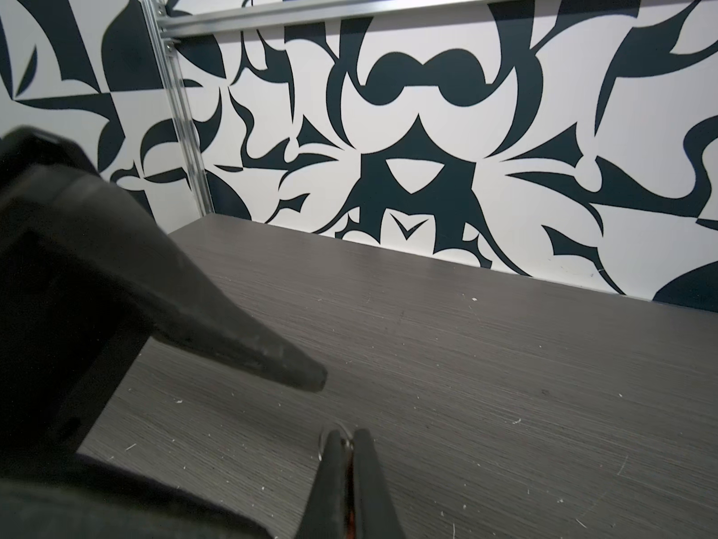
I want to know how far the spot at (x=697, y=174) is from the camera. In cm, please. Roughly is fine. Say it as you would aloud.
forty-four centimetres

I want to know how far the spot at (x=669, y=273) is from the camera. In cm, please. Roughly is fine. Say it as you would aloud.
fifty-one centimetres

I want to know how far the spot at (x=665, y=379) is from the camera. In cm, please. Roughly is fine. Say it as you would aloud.
thirty-eight centimetres

I want to know how far the spot at (x=198, y=199) is from the camera. In cm, please. Roughly is fine. Say it as you would aloud.
eighty-three centimetres

I want to know how far the spot at (x=488, y=358) is from the camera. In cm, please. Roughly is fine. Say it as you would aloud.
forty-one centimetres

I want to know how far the spot at (x=621, y=233) is from the camera. In cm, please. Roughly is fine. Say it as you would aloud.
fifty-one centimetres

